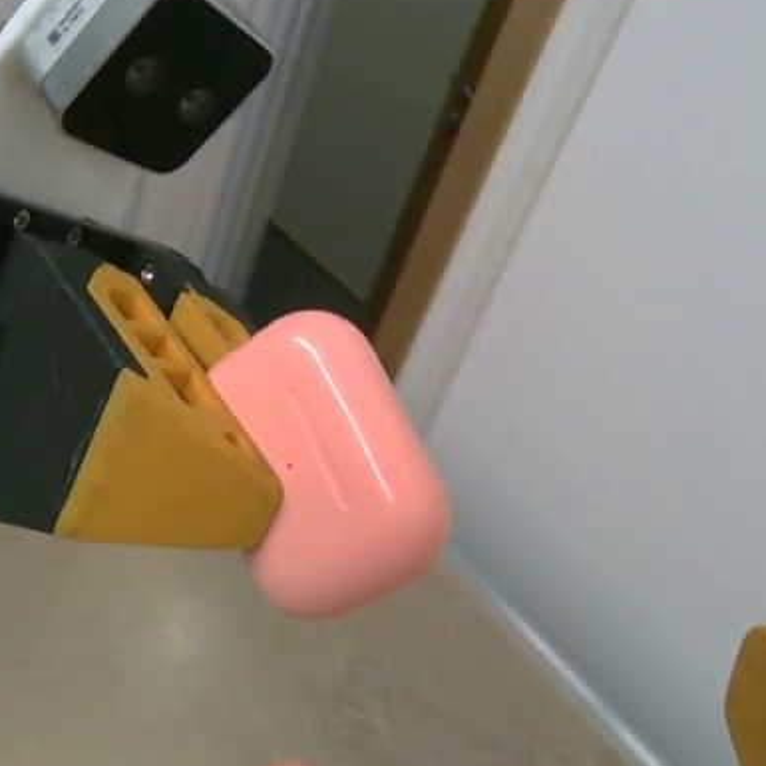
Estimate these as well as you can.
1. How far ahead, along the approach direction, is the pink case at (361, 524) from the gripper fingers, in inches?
2.1 in
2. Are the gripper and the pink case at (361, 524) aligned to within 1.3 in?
Yes
